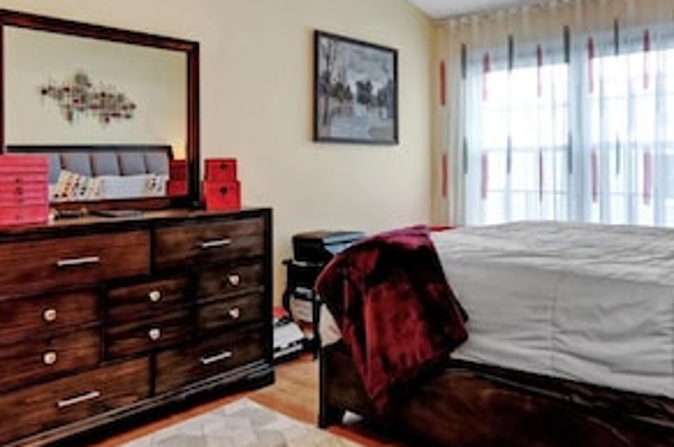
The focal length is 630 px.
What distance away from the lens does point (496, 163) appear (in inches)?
198

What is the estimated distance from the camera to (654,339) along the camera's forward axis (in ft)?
6.32

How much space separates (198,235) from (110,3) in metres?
1.29

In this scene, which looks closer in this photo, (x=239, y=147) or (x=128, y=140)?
(x=128, y=140)

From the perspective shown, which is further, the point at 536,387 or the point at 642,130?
the point at 642,130

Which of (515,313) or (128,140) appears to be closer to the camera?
(515,313)

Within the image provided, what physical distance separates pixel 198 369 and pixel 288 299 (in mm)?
1190

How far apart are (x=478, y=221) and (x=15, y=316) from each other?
12.1 ft

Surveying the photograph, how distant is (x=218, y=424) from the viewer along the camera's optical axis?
2824mm

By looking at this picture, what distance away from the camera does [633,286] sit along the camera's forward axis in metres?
1.97

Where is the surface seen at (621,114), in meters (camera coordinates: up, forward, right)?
(0.77, 4.40, 1.98)

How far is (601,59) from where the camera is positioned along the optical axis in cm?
447

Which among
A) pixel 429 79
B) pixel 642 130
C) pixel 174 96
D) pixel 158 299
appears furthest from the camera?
pixel 429 79

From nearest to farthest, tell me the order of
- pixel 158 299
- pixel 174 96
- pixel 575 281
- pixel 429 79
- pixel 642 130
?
1. pixel 575 281
2. pixel 158 299
3. pixel 174 96
4. pixel 642 130
5. pixel 429 79

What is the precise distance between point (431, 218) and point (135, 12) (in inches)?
122

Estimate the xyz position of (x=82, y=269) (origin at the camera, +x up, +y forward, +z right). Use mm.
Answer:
(-184, 2539, -1042)

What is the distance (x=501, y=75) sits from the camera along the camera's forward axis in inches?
196

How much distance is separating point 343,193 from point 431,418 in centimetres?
240

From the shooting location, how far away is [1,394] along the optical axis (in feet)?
7.70

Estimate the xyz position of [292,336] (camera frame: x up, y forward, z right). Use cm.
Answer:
(-68, 384, -27)

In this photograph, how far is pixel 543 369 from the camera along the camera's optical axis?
2161 mm

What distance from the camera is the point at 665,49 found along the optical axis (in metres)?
4.22

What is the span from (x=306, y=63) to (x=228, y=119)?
33.0 inches
